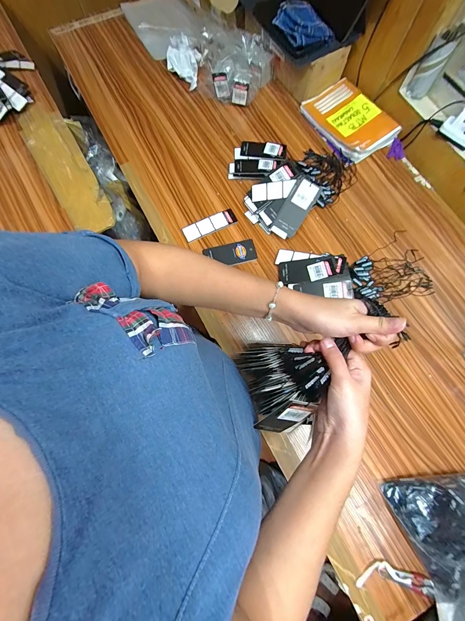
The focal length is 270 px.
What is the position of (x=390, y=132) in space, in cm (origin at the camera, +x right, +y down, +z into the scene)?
(37.3, -41.8, 64.3)

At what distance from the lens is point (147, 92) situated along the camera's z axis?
71.8cm

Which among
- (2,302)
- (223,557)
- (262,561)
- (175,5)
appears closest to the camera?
(2,302)

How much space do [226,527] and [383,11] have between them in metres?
0.91

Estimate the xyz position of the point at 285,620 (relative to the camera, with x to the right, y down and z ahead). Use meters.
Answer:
(0.049, 0.287, 0.253)

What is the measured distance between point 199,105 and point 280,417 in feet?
2.56

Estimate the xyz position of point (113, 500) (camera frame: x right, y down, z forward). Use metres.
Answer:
(-0.065, 0.104, 0.150)

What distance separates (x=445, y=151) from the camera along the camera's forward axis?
0.59 metres

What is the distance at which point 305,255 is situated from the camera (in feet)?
1.83

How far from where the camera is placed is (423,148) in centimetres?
62.7

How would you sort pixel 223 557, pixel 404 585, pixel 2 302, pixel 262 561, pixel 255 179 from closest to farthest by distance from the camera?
1. pixel 2 302
2. pixel 223 557
3. pixel 262 561
4. pixel 404 585
5. pixel 255 179

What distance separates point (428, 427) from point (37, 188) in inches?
39.66

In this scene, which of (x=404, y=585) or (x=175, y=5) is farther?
(x=175, y=5)

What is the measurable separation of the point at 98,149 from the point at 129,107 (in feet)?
0.45

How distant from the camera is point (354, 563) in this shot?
1.445ft

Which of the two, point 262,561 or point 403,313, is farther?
point 403,313

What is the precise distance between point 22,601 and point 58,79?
130.3 cm

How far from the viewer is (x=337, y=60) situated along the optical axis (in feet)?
2.07

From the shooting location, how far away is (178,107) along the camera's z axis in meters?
0.72

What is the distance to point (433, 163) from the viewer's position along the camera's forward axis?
2.049ft

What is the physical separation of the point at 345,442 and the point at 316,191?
47.2cm

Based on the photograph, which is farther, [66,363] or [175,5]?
[175,5]

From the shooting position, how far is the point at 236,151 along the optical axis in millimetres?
655
